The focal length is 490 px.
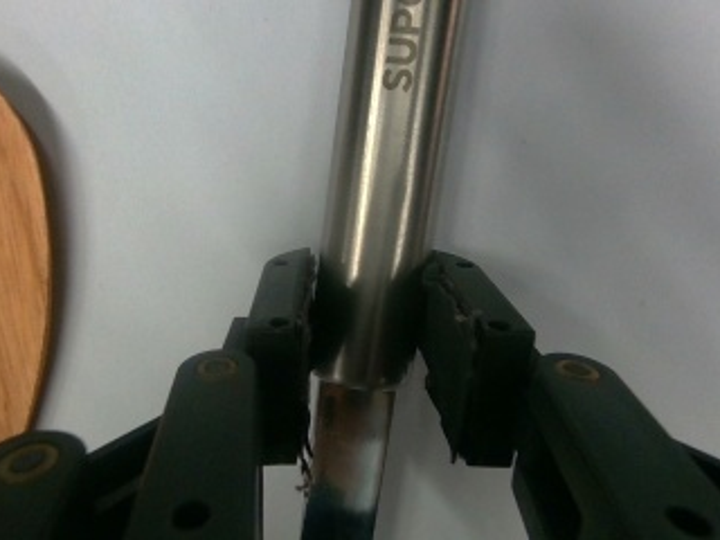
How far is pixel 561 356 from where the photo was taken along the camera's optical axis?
76 millimetres

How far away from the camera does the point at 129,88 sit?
4.04 inches

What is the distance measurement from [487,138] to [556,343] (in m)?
0.051

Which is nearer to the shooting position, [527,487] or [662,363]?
[527,487]

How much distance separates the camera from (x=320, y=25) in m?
0.102

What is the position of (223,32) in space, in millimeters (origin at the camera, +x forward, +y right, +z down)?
(101, -29, -50)

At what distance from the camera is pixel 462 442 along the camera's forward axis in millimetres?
78

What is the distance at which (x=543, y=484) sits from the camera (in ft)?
0.226

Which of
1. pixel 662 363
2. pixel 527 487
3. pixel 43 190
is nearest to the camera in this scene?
pixel 527 487

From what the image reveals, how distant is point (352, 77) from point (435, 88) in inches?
0.55

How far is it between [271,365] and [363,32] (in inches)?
2.19

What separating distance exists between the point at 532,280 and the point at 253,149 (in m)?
0.070

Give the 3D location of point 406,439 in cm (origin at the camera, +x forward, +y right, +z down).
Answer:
(12.5, 1.1, 4.3)

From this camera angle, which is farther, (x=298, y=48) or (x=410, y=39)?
(x=298, y=48)

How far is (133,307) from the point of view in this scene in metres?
0.114

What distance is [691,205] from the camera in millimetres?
114

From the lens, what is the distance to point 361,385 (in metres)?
0.090

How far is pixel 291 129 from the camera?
10.6 centimetres

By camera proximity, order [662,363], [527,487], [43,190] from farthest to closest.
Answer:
[662,363] > [43,190] > [527,487]

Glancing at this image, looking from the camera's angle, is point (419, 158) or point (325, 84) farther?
point (325, 84)

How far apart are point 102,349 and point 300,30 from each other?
3.47 inches

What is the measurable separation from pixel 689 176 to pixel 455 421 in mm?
79

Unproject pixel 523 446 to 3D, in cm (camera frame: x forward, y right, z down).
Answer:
(7.4, 2.4, 2.6)
